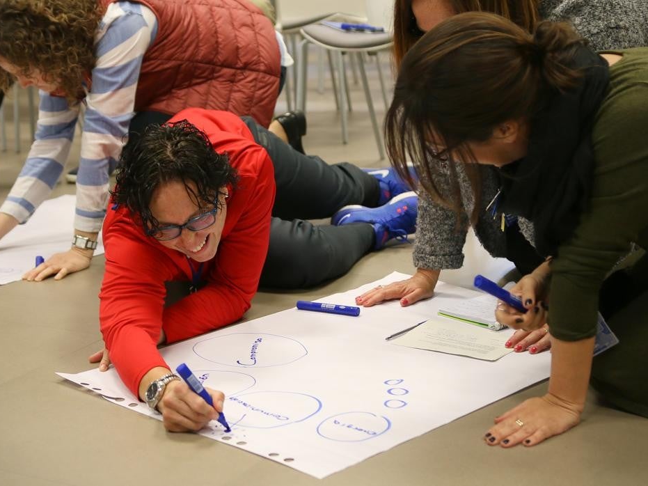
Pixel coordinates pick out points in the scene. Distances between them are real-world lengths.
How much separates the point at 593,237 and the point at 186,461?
609 mm

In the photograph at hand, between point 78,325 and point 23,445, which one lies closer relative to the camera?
point 23,445

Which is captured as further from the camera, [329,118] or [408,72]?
[329,118]

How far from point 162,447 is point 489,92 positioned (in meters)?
0.65

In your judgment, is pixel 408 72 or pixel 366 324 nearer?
pixel 408 72

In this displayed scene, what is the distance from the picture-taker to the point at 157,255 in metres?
1.53

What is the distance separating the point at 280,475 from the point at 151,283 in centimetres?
52

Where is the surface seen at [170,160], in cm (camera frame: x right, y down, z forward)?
(-25, -13, 139)

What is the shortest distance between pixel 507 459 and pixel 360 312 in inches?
23.1

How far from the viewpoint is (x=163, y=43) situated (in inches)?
84.2

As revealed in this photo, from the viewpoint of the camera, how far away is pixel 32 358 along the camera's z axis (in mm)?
1559

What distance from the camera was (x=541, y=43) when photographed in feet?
3.47

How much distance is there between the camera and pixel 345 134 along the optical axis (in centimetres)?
366

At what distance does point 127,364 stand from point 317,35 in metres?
2.31

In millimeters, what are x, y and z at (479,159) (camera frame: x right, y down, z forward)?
(200, -108, 1105)

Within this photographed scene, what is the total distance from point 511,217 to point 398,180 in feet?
2.49

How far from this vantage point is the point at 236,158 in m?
1.63

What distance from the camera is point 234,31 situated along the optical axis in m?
2.30

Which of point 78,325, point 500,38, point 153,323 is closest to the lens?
point 500,38

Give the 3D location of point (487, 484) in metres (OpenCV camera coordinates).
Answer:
(0.20, 0.30, 1.07)

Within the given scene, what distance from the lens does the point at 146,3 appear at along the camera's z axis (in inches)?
82.1

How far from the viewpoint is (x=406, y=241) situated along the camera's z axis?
224cm

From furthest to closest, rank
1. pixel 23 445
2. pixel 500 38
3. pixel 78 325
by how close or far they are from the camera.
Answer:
pixel 78 325 → pixel 23 445 → pixel 500 38
